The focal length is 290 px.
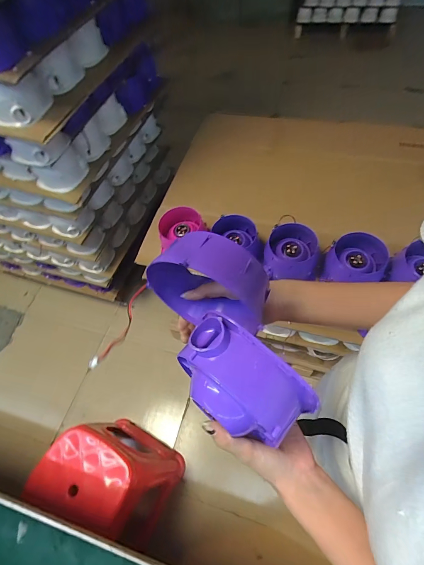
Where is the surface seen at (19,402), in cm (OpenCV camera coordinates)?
(-93.8, 58.4, 143.3)

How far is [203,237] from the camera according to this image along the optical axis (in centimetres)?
27.8

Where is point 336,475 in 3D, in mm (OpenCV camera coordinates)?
(152, 236, 360)

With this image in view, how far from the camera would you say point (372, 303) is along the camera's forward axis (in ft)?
1.18

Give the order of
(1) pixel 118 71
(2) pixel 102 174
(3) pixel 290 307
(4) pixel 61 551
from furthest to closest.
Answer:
1. (2) pixel 102 174
2. (1) pixel 118 71
3. (4) pixel 61 551
4. (3) pixel 290 307

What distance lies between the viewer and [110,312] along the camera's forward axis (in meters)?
1.51

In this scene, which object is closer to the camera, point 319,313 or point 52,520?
point 319,313

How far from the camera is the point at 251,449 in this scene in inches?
11.19

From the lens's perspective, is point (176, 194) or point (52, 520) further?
point (176, 194)

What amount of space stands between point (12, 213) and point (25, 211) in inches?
3.48

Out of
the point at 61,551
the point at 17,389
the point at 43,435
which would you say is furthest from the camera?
the point at 17,389

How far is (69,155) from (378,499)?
974 millimetres

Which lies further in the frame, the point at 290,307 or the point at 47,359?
the point at 47,359

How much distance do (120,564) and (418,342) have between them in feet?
1.77

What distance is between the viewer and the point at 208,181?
1064 mm

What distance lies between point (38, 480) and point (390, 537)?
34.68 inches

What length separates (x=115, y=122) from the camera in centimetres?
101.5

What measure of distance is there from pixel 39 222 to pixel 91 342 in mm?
721

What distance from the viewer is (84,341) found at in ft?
5.11

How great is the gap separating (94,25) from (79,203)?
474mm

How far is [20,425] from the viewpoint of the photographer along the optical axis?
130.2 cm

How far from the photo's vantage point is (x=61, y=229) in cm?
104.7

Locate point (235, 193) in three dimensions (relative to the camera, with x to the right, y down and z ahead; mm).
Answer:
(85, -331, 1088)
